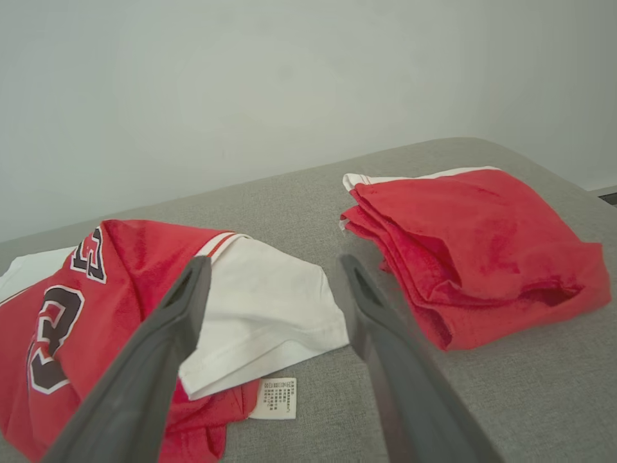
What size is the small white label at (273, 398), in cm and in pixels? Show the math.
Actual span ≈ 2.4 cm
Edges: (258, 398), (295, 398)
Apparent span = 295 - 258 = 37 px
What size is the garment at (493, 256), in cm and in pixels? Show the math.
Actual span ≈ 13.9 cm
Edges: (383, 262), (602, 251)
Apparent span = sqrt((602 - 383)^2 + (262 - 251)^2) = 219 px
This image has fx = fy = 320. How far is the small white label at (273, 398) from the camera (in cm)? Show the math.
Depth = focal length * actual span / apparent span = 320 * 2.4 / 37 = 20.8 cm
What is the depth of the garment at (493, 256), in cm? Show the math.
Depth = focal length * actual span / apparent span = 320 * 13.9 / 219 = 20.3 cm
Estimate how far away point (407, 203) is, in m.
0.235
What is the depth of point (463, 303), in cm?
18.1
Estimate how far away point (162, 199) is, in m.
0.628
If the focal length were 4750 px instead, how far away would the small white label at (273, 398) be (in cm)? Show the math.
Depth = focal length * actual span / apparent span = 4750 * 2.4 / 37 = 308.1 cm
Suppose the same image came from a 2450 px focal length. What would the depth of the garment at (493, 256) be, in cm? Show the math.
Depth = focal length * actual span / apparent span = 2450 * 13.9 / 219 = 155.5 cm
